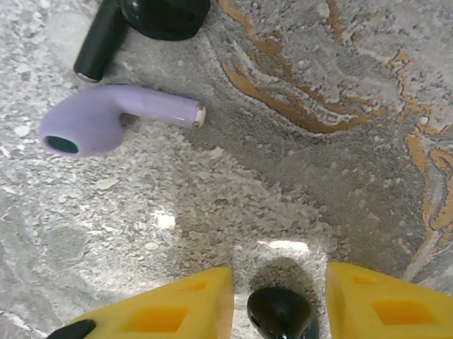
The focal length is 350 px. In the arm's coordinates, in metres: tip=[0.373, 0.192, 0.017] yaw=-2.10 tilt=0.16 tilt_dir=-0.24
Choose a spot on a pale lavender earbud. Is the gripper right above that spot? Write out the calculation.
Pale lavender earbud: pixel (82, 127)
Going straight down, the gripper lands at: (280, 280)
Gap right in the image ≈ -0.038 m
Gap up in the image ≈ 0.046 m
Image right, in the arm's axes = (cos(yaw), sin(yaw)) = (cos(-2.10), sin(-2.10)) = (-0.505, -0.863)
Image up, in the arm's axes = (-sin(yaw), cos(yaw)) = (0.863, -0.505)
Move = gap right * image right + gap up * image up = -0.038 * (-0.505, -0.863) + 0.046 * (0.863, -0.505) = (0.059, 0.010) m
New position = tip + move = (0.373, 0.192) + (0.059, 0.010) = (0.432, 0.202) m
Length of the move = sqrt(0.059^2 + 0.010^2) = 0.060 m
Lined up (within 0.02 m)? 0.060 >= 0.02, so no
